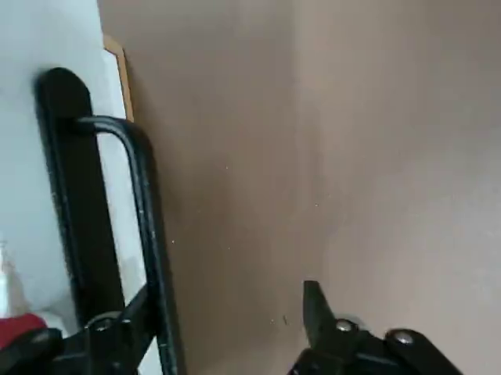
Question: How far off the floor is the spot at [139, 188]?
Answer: 7.1 inches

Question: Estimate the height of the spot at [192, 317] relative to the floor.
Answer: 0.0 inches

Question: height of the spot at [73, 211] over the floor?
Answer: 6.5 inches

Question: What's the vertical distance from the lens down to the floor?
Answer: 10.7 inches

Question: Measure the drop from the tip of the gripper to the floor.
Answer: 5.1 inches

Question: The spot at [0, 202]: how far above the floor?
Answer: 7.3 inches

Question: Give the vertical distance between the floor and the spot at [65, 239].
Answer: 6.6 inches

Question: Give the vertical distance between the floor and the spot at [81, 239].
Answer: 6.5 inches

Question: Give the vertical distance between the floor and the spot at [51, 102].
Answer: 6.6 inches

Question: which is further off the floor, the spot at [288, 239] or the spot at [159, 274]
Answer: the spot at [159, 274]

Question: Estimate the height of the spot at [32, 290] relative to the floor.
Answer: 7.1 inches

